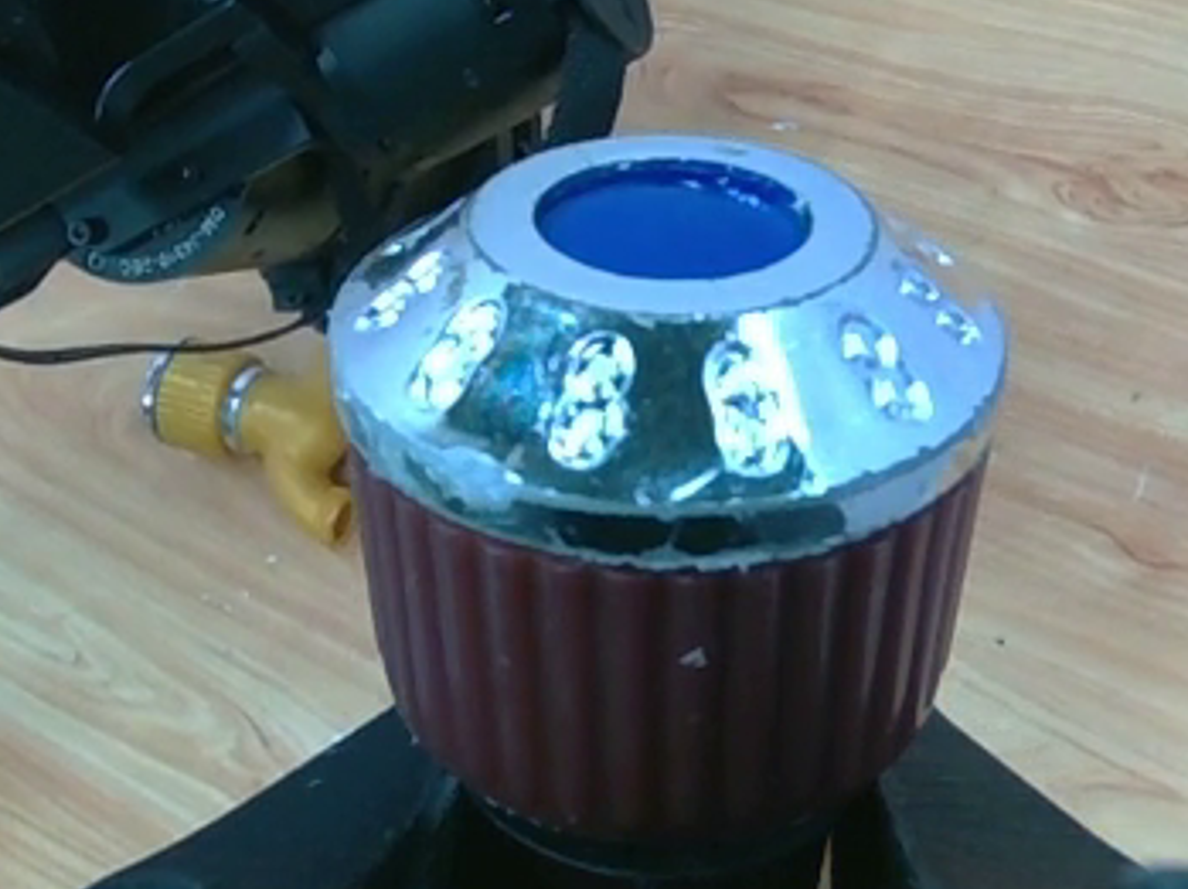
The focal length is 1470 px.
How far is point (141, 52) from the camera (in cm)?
25.8
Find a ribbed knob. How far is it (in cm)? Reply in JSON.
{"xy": [665, 355], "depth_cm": 7.5}
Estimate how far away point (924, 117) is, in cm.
50.8
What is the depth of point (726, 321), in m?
0.076
